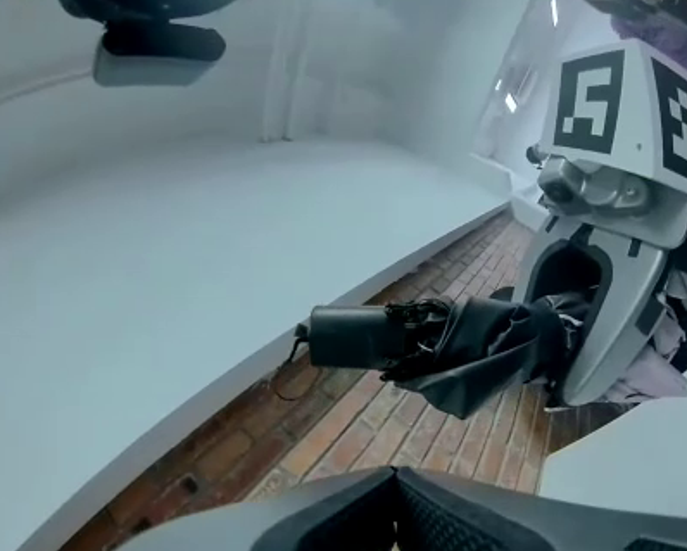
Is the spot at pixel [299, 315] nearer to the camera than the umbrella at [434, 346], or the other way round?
The umbrella at [434, 346].
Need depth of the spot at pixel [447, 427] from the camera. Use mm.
504 millimetres.
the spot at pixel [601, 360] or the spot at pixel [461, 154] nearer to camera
The spot at pixel [601, 360].
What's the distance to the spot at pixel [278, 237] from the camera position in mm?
765 millimetres.
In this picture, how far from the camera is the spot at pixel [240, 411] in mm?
470 millimetres.
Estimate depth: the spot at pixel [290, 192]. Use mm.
1062 millimetres.
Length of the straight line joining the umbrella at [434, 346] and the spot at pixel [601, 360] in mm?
87 millimetres.
